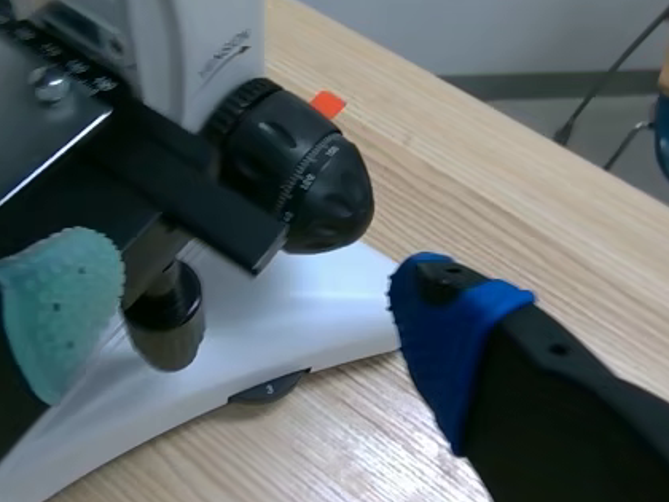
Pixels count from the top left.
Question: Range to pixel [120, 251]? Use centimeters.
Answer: That's 14.5 centimetres.

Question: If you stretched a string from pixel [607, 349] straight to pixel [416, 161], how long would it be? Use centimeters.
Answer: Just about 16.4 centimetres.

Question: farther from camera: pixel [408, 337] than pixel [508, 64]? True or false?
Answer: False

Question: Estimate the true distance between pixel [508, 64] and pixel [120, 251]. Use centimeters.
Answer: I'd say 145.4 centimetres.

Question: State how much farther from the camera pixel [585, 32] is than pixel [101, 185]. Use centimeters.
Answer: Around 122.4 centimetres deeper.

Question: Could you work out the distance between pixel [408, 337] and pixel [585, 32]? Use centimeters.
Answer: They're about 143.9 centimetres apart.

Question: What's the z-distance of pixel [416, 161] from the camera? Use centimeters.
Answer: Around 41.8 centimetres.

